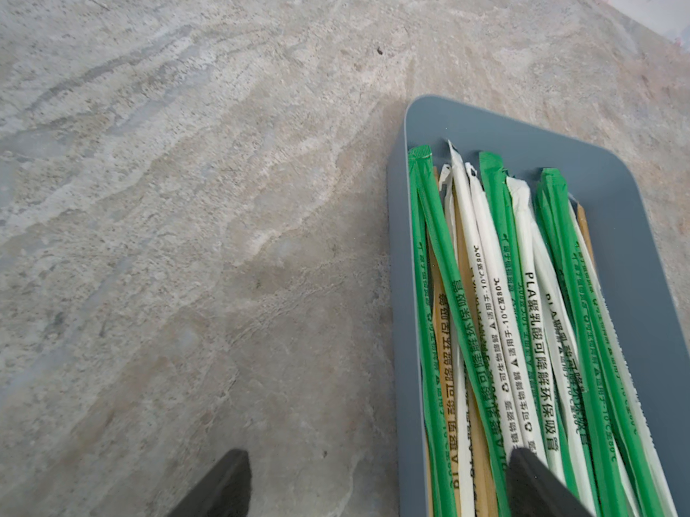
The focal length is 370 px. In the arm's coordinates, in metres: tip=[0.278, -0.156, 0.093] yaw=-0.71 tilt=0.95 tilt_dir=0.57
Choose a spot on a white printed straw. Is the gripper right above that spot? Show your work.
White printed straw: at (484, 223)
Spot straight below the gripper: (313, 447)
Error right in the image ≈ 0.088 m
Error up in the image ≈ 0.112 m
Image right, in the arm's axes = (cos(yaw), sin(yaw)) = (cos(-0.71), sin(-0.71)) = (0.758, -0.652)
Image up, in the arm's axes = (-sin(yaw), cos(yaw)) = (0.652, 0.758)
Move = error right × image right + error up × image up = 0.088 × (0.758, -0.652) + 0.112 × (0.652, 0.758) = (0.140, 0.028) m
Goal = tip + move = (0.278, -0.156) + (0.140, 0.028) = (0.418, -0.128) m
Distance to move = √(0.140² + 0.028²) = 0.143 m
Lined up (within 0.02 m)? 0.143 ≥ 0.02, so no
